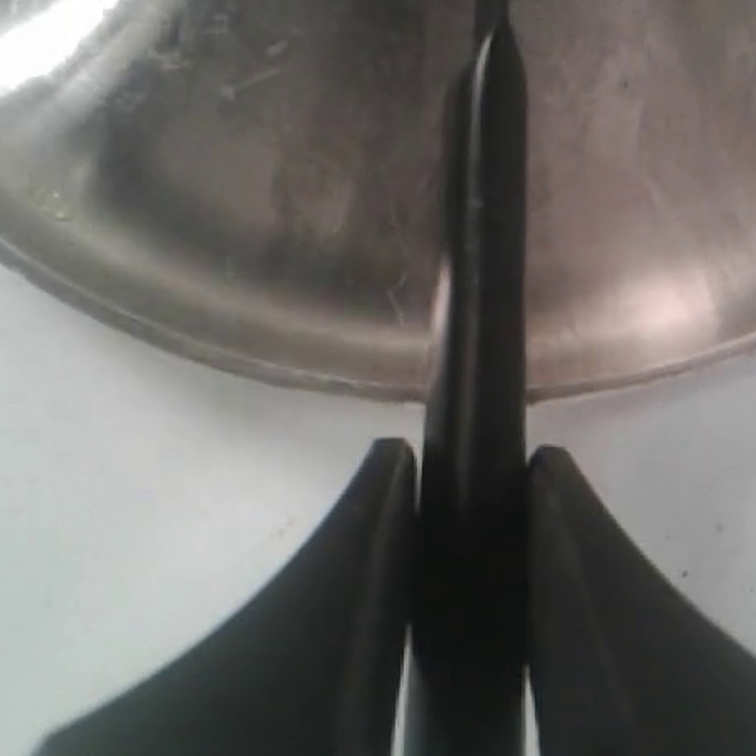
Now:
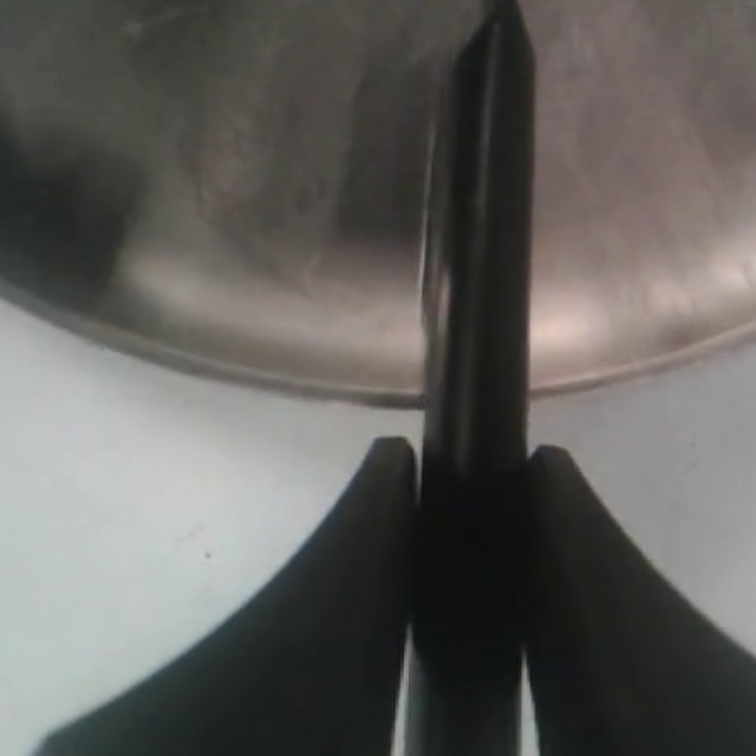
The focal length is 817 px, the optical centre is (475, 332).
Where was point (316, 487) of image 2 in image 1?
hidden
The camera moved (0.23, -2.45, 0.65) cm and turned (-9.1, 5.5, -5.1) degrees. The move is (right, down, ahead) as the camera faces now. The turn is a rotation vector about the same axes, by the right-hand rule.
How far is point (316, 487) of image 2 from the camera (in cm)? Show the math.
Same point in image 1: hidden, so can't triangulate
Estimated depth ≈ 15.5 cm
